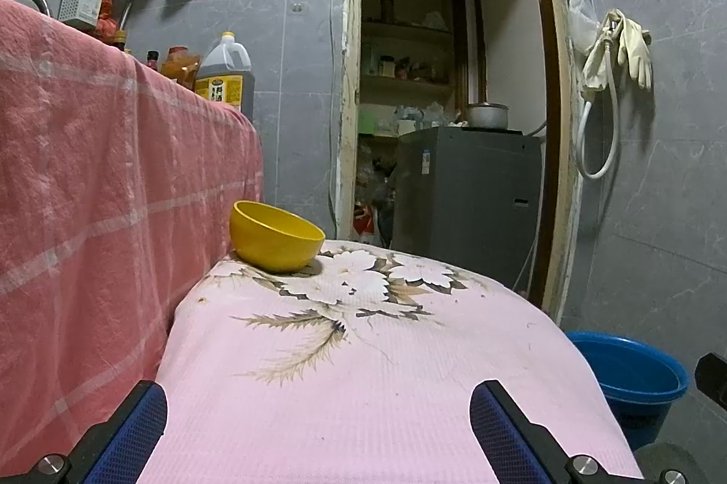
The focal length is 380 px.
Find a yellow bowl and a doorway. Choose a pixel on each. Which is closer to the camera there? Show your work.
Yellow bowl: pixel (269, 237), depth ≈ 47.4 cm
Doorway: pixel (453, 21), depth ≈ 186.0 cm
Comparison: 47.4 < 186.0
Closer to the camera: yellow bowl
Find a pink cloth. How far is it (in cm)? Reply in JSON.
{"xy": [27, 198], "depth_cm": 14.9}
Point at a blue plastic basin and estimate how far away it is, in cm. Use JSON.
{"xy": [631, 362], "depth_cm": 49.5}
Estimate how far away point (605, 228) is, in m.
0.926
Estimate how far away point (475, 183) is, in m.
1.318
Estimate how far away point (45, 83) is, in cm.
14.4
